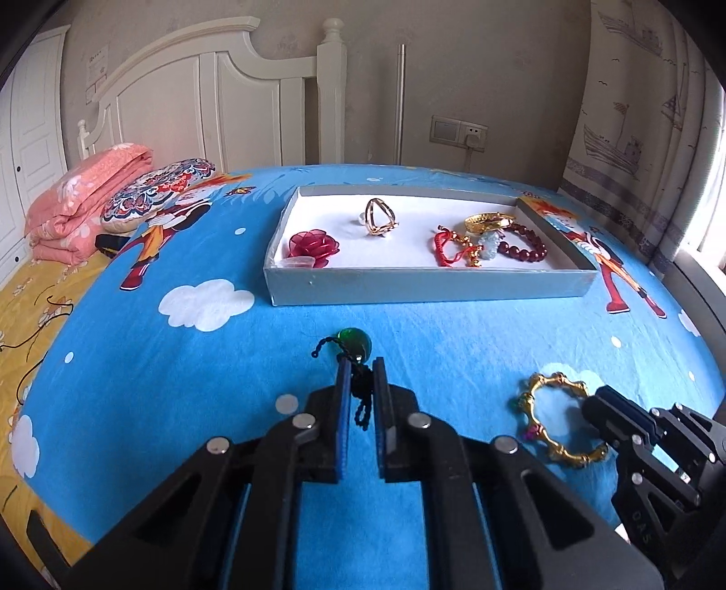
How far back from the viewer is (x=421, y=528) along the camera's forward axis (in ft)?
0.300

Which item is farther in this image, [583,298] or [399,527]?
[583,298]

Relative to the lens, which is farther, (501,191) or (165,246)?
(501,191)

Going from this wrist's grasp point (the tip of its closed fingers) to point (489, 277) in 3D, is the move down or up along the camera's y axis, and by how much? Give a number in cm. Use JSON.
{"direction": "up", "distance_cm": 5.1}

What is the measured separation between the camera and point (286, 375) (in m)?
0.154

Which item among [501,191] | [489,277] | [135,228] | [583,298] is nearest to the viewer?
[489,277]

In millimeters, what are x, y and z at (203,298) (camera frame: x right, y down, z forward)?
(-128, -1, 201)

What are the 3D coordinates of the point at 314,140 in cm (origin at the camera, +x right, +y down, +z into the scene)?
(-14.7, -49.4, 76.6)

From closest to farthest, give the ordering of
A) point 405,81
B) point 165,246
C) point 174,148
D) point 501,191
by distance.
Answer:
point 165,246
point 501,191
point 405,81
point 174,148

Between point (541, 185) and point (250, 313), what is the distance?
0.965 m

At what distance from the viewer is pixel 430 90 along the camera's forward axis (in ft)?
2.108

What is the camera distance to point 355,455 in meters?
0.121

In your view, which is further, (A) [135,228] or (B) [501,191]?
(A) [135,228]

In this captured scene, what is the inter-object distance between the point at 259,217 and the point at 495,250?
0.267 metres

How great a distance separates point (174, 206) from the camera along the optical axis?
343 mm

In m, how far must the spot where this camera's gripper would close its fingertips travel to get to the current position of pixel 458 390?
0.061

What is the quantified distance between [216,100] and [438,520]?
1.091 m

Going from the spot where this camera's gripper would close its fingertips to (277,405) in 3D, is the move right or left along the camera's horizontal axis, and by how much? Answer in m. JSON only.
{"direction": "left", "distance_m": 0.045}

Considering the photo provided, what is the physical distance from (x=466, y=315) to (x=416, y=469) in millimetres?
151

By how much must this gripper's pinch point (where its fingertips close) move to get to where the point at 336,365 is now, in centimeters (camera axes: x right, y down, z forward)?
(-1.5, 0.4, 3.1)

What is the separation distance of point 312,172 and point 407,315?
0.351 metres

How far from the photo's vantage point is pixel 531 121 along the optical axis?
624 millimetres

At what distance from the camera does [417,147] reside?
30.19 inches

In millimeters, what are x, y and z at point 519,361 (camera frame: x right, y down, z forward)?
(105, 41, 164)

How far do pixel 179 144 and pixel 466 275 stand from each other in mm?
1143

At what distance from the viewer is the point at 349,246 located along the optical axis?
0.840 ft

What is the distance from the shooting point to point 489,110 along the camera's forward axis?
0.643 metres
